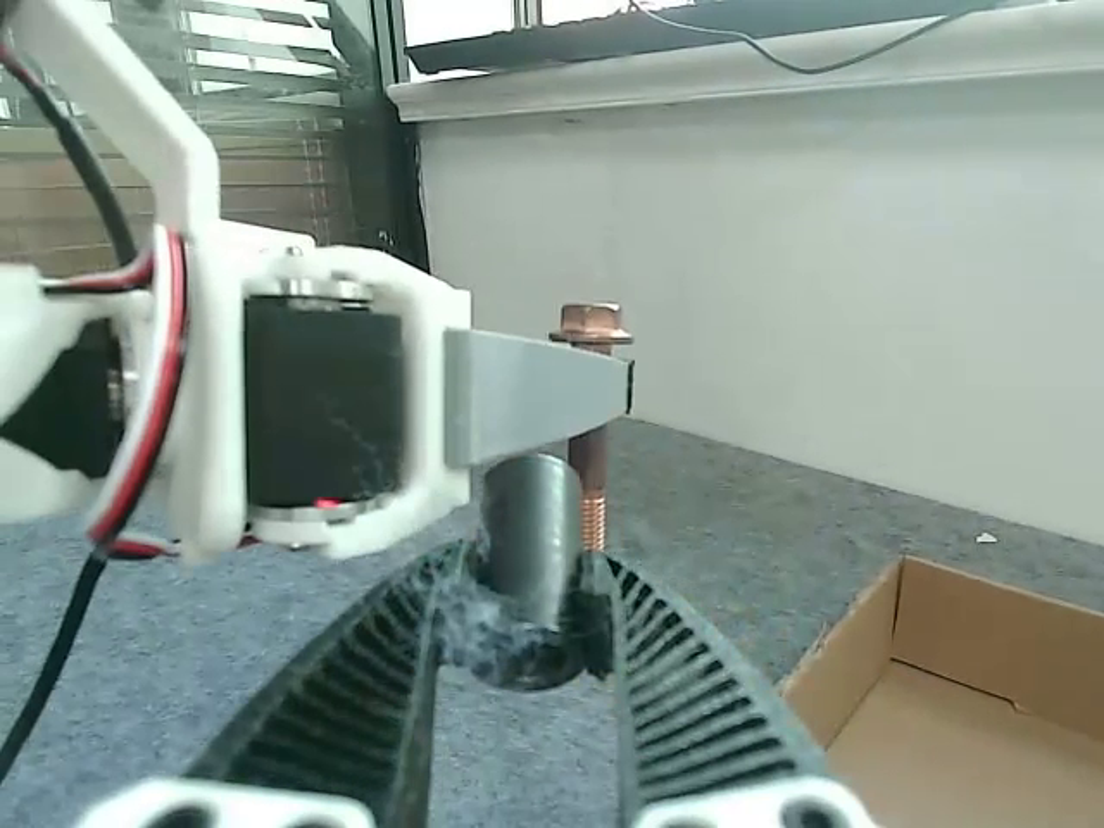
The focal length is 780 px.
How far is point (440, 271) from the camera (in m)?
0.777
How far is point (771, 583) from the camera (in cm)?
40.6
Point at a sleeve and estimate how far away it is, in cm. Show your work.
Location: (530, 552)
Edges: (489, 540), (580, 540)
Size in the image = 580 - 489 = 91 px
True size ~ 1.4 cm
Distance = focal length * true size / size in the image = 780 * 1.4 / 91 = 12.0 cm
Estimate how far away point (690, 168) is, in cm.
54.2
